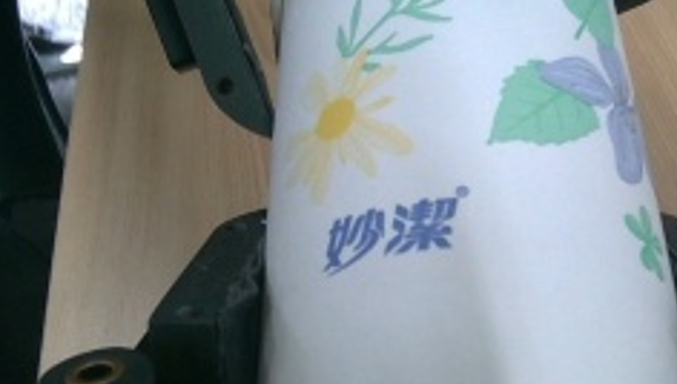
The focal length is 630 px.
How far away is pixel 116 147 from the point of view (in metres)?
0.291

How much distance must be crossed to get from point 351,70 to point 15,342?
271mm

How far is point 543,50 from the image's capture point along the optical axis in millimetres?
72

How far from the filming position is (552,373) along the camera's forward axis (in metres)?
0.058

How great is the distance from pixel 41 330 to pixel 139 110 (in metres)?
0.111

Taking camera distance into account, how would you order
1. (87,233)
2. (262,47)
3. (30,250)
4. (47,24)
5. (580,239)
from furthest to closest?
(47,24) > (30,250) > (262,47) > (87,233) > (580,239)

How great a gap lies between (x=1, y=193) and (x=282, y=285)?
521mm

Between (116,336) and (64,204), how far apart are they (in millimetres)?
73

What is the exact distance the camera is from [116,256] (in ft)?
0.836

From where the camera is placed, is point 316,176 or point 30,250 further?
point 30,250

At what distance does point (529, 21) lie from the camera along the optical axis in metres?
0.072

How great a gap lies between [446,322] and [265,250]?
32 millimetres

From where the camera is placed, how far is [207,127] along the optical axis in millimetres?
290

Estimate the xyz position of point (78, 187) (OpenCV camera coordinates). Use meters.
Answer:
(-0.111, -0.002, 0.281)

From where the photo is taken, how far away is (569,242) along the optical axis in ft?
0.212

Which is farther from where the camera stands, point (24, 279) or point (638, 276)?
point (24, 279)

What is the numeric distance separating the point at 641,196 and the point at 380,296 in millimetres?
36

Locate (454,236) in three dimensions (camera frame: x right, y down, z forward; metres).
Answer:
(0.012, 0.005, 0.065)

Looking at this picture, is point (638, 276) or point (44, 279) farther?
point (44, 279)

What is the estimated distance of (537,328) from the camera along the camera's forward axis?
60 millimetres

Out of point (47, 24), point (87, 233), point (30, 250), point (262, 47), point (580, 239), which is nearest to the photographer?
point (580, 239)

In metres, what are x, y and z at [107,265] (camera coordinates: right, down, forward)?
(-0.090, 0.029, 0.253)

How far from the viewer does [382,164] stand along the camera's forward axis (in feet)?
0.231
